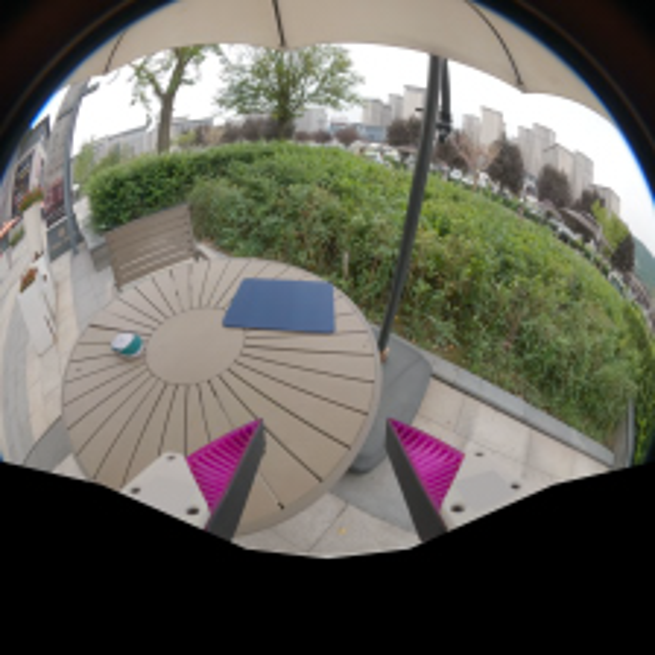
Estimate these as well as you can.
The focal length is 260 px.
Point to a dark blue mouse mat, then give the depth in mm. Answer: (282, 305), 602 mm
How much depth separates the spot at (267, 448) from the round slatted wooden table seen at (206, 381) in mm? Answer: approximately 76 mm
